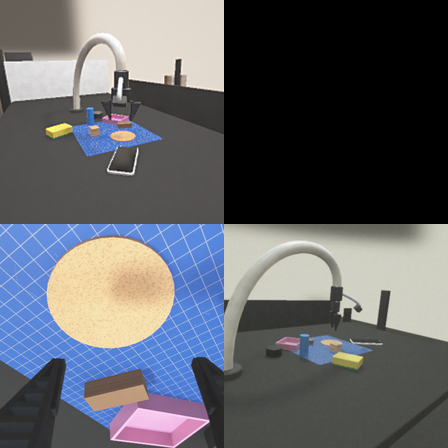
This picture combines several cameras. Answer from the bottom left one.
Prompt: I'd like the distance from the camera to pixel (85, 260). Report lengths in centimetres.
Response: 15.8 centimeters.

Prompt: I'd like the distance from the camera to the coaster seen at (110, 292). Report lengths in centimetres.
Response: 17.5 centimeters.

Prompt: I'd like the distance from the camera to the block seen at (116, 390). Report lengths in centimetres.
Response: 23.2 centimeters.

